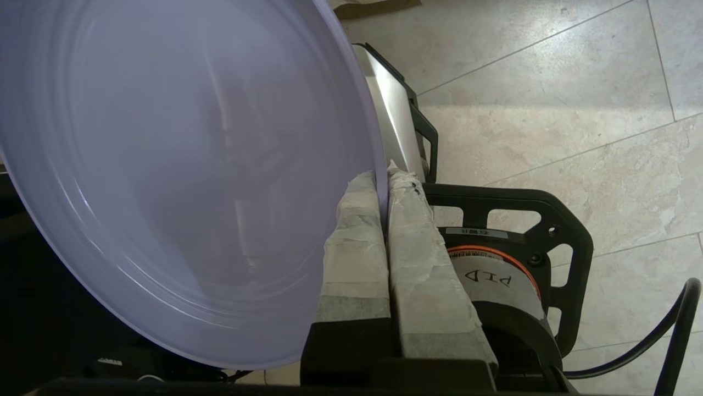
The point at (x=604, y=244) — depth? 1.052 meters
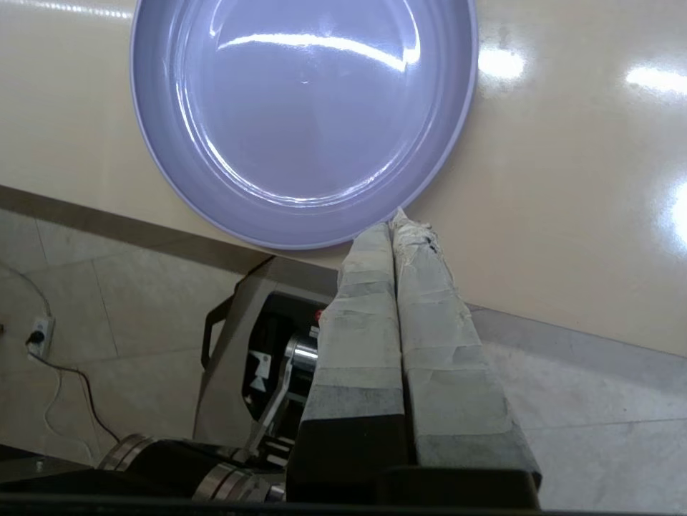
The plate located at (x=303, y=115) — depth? 0.277 meters
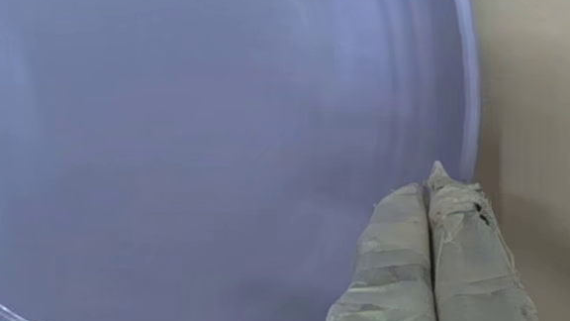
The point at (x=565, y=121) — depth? 0.159 meters
